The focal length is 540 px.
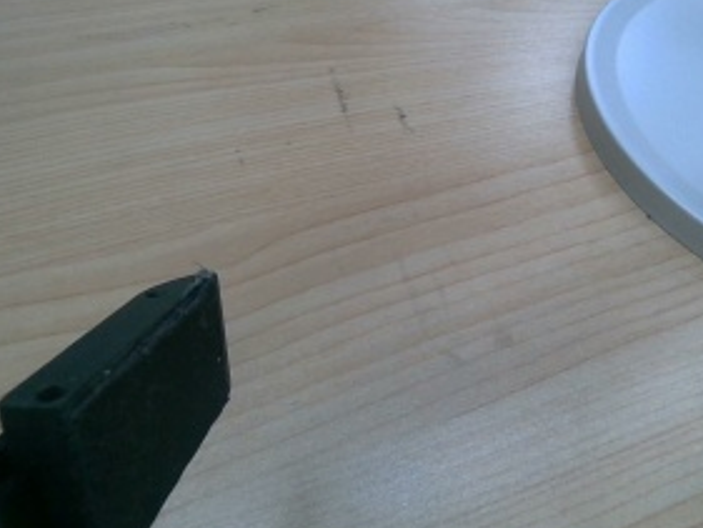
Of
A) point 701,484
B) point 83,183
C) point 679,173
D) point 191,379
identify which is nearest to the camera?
point 191,379

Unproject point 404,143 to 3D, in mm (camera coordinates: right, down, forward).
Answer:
(20, -45, 201)

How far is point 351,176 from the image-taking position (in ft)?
0.633

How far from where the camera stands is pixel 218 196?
7.54 inches

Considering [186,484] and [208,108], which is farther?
[208,108]

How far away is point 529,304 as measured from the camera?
0.519 feet

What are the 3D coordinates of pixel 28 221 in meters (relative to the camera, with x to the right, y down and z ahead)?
(-0.105, -0.014, 0.191)

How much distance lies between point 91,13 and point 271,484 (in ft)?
0.762

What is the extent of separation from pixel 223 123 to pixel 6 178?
0.076 m

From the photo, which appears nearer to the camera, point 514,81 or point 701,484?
point 701,484

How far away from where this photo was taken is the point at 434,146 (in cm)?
19.9

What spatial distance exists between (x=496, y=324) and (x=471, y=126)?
0.282ft

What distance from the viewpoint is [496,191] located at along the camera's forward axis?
0.185 m

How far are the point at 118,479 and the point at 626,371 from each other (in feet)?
0.422

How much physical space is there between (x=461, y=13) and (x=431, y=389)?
185mm

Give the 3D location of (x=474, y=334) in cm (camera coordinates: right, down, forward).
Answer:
(3.6, 2.0, 15.4)

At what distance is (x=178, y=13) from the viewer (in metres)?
0.259

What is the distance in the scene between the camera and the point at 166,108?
220 mm

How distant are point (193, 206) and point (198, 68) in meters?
0.077

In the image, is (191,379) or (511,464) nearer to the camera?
(191,379)

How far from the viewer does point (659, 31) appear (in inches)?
8.45

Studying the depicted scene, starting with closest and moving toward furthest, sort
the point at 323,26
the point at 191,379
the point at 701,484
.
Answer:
1. the point at 191,379
2. the point at 701,484
3. the point at 323,26

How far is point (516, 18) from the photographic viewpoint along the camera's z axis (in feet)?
0.802
